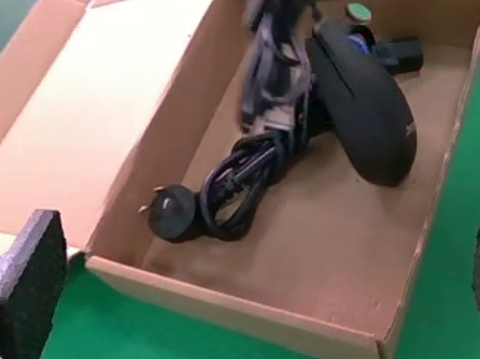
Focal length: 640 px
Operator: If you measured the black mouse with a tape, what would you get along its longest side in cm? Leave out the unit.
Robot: 10
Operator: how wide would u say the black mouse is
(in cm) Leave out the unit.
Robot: 4
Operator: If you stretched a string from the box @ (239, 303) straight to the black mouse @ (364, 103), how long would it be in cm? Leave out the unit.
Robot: 13
